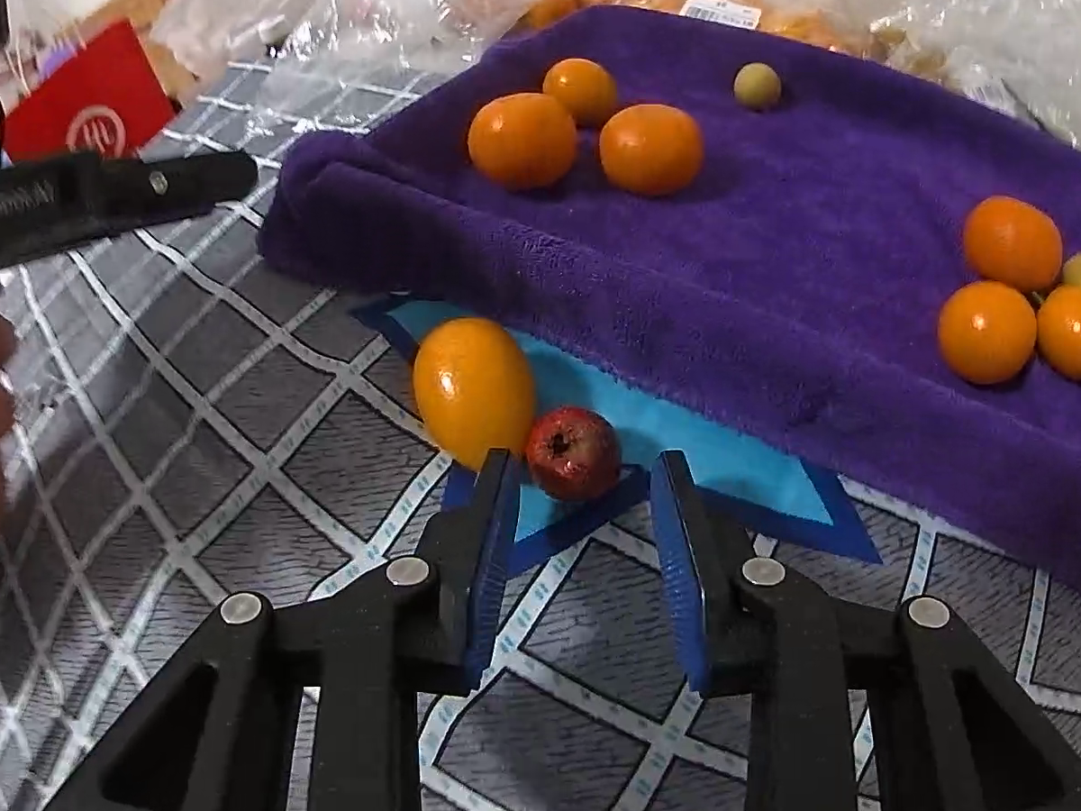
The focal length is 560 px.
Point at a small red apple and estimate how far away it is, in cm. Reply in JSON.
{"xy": [571, 453], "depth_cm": 12.6}
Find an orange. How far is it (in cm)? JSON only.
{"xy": [521, 136], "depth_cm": 19.5}
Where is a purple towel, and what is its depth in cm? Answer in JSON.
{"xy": [766, 335], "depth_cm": 12.4}
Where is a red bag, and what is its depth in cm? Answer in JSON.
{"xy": [125, 112], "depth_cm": 49.4}
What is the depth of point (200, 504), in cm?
13.1
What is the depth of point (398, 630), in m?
0.065
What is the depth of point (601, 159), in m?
0.208
